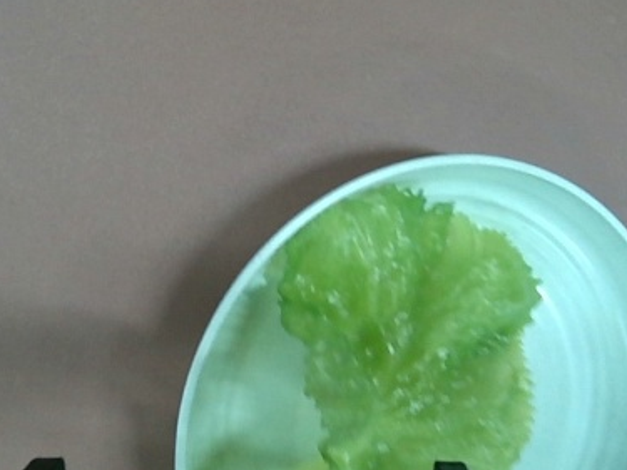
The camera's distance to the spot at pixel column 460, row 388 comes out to 240 mm.
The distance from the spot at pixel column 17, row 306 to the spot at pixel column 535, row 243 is 186 mm.
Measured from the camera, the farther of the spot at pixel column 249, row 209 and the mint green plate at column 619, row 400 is the mint green plate at column 619, row 400.
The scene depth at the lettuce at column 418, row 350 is 232 mm.
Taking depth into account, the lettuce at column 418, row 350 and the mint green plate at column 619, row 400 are 94 mm apart.
